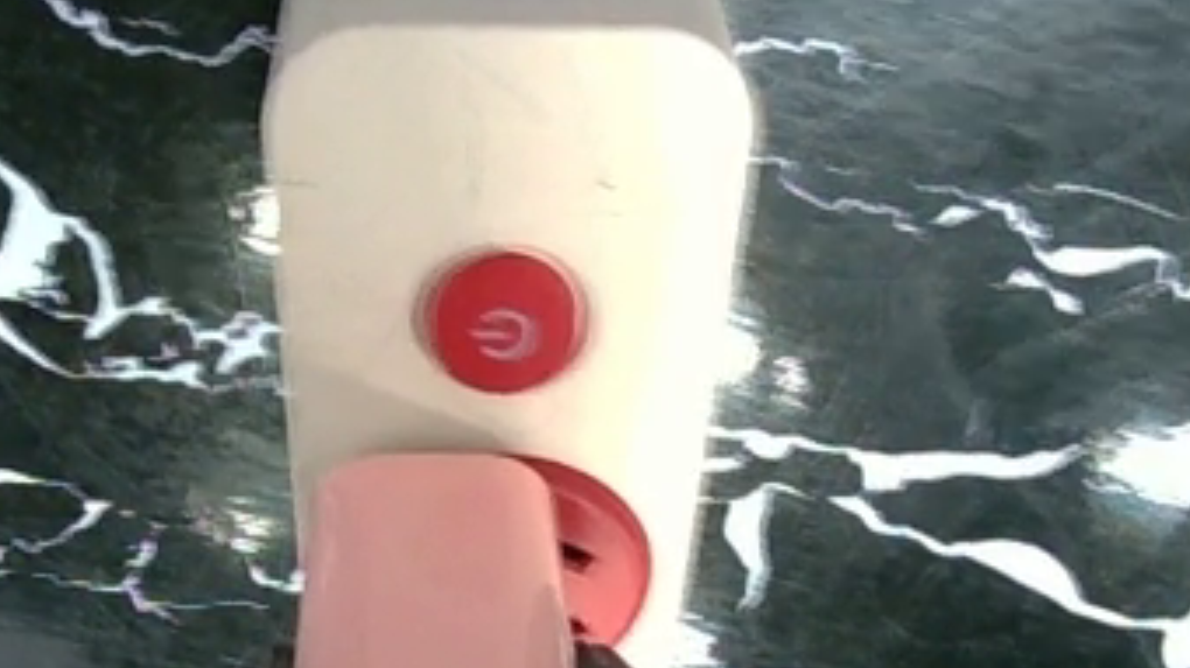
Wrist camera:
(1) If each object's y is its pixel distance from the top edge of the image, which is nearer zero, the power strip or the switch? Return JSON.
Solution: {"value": "the power strip"}
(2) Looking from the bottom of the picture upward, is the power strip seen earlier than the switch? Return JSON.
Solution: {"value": "no"}
